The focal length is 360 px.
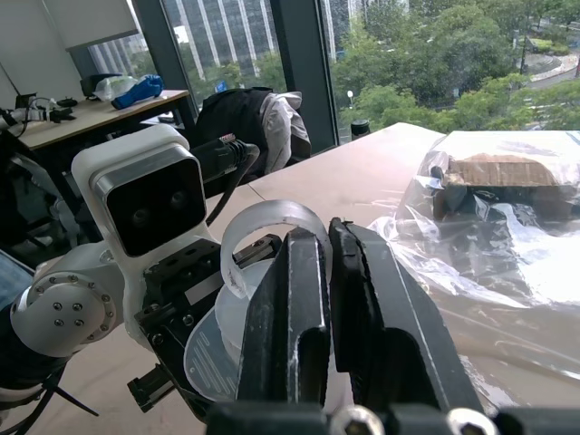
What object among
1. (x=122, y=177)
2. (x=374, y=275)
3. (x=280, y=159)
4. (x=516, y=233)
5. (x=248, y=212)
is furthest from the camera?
(x=280, y=159)

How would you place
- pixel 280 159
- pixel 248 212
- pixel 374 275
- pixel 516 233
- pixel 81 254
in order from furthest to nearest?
pixel 280 159 > pixel 516 233 > pixel 81 254 > pixel 248 212 > pixel 374 275

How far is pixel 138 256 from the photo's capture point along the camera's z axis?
166mm

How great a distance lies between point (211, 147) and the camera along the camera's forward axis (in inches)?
7.00

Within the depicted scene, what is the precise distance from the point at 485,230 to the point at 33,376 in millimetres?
389

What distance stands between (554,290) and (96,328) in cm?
34.2

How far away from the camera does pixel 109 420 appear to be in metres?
0.311

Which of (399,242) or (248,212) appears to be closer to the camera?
(248,212)

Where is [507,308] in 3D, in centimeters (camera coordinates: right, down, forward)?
(18.7, 7.6, 29.9)

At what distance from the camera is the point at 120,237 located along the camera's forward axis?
0.494ft

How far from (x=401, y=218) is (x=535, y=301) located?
0.501 feet

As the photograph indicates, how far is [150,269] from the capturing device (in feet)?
0.555

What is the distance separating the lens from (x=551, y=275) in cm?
29.0

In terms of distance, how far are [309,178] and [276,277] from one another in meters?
0.563

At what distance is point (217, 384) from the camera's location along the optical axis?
128 mm

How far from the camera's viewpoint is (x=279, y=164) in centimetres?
89.8

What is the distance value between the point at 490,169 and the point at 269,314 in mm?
374

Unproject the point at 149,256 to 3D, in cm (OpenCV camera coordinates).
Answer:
(-6.4, 1.8, 16.8)

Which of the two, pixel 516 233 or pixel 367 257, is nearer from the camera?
pixel 367 257

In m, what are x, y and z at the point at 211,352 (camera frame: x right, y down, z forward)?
(-0.028, 0.051, 0.136)

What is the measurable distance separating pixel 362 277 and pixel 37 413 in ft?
1.116

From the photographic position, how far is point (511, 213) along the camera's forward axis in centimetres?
34.3

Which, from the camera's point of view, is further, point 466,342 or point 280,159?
point 280,159
